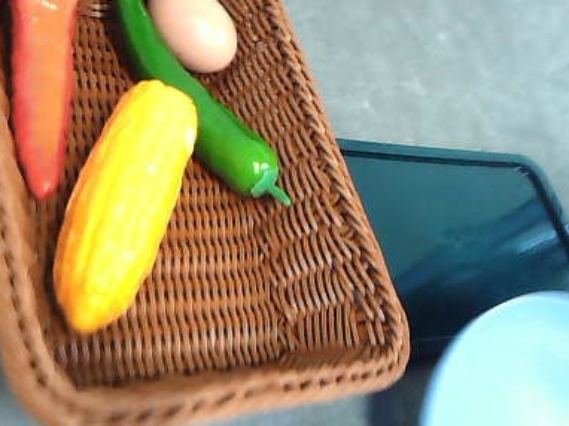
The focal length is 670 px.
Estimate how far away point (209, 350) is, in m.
0.346
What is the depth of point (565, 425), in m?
0.442
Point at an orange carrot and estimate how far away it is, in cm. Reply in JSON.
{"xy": [42, 57], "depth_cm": 33.0}
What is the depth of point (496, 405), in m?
0.427
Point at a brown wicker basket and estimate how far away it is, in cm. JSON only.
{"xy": [225, 386], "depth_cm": 27.9}
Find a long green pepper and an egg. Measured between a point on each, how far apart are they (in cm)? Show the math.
Long green pepper: pixel (203, 118), depth ≈ 37.8 cm
Egg: pixel (192, 24), depth ≈ 39.7 cm
Gap across the image ≈ 6.0 cm
Depth gap = 39.7 − 37.8 = 1.9 cm
Total distance = √(gap across the image² + depth gap²) = √(6.0² + 1.9²) = 6.3 cm
